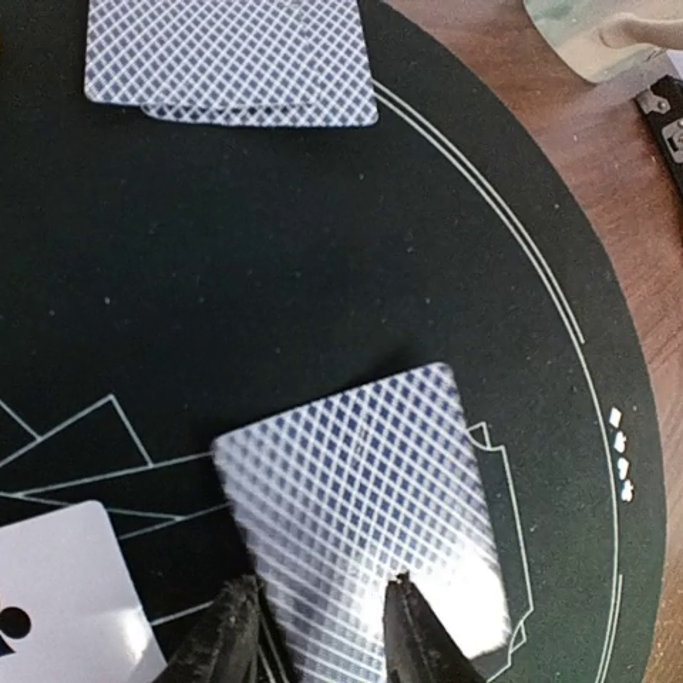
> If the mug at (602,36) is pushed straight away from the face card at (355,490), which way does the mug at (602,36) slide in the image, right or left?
Right.
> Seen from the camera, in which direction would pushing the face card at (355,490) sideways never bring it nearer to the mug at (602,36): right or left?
Left.
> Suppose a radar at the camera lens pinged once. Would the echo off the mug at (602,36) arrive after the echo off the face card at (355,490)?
Yes.
